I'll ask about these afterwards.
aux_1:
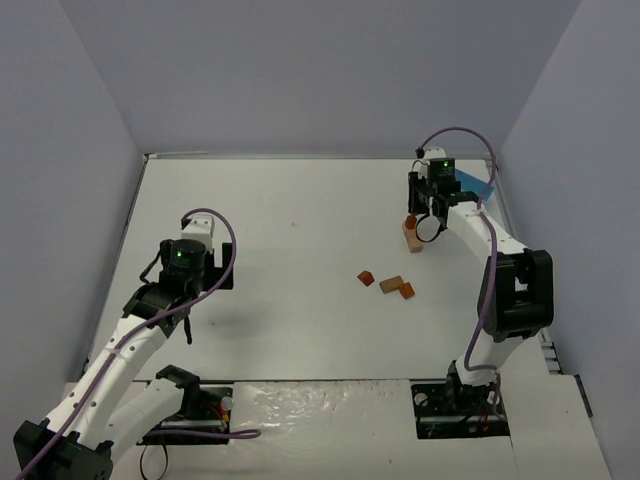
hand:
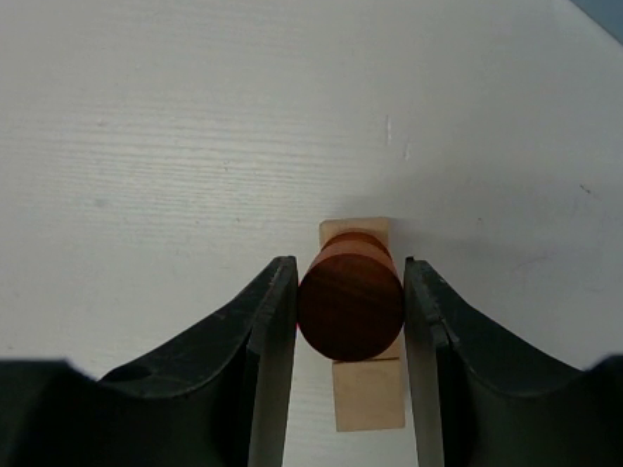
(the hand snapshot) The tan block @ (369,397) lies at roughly 23.9 cm from the camera.
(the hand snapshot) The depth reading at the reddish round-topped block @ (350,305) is 14.3 cm.
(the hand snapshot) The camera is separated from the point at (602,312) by 25.9 cm.
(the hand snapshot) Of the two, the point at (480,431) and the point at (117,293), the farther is the point at (117,293).
